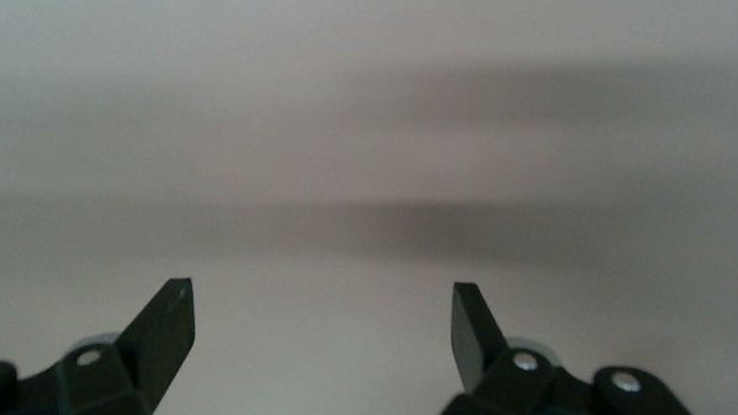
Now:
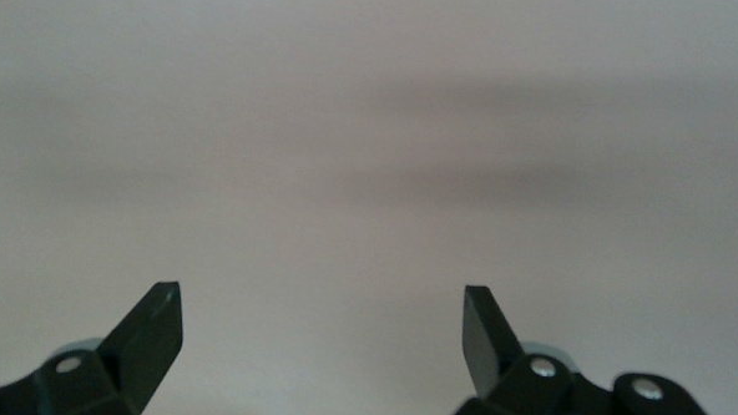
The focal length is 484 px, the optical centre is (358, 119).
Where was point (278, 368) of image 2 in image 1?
out of view
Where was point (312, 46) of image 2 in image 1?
[382, 99]
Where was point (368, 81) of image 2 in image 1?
[476, 156]
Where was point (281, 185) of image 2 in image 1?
[331, 314]
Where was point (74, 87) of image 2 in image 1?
[21, 162]
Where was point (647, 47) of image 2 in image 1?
out of view
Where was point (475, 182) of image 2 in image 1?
[656, 321]
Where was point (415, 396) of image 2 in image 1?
out of view
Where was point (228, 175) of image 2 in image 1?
[250, 296]
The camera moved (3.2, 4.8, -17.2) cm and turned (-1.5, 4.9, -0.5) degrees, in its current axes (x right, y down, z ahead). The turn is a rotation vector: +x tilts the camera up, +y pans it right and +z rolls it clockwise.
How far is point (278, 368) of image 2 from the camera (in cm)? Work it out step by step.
Same point in image 1: out of view, so can't triangulate
Depth by eye ≈ 51.7 cm
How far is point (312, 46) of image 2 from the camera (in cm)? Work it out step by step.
Same point in image 1: (382, 99)
Lens distortion: small
Without the rotation = (382, 99) rotated by (1.5, -4.9, 0.5) degrees = (341, 86)
Parallax in y = 86 - 46 = 40 px
Pixels from centre = 86 - 119 = -33 px
Depth = (focal length * move down - pixels from centre * move ahead) / parallax = (484 * 4.8 - (-33) * (-17.2)) / 40 = (2323.2 - 567.6) / 40 = 1755.6 / 40 = 43.9 cm
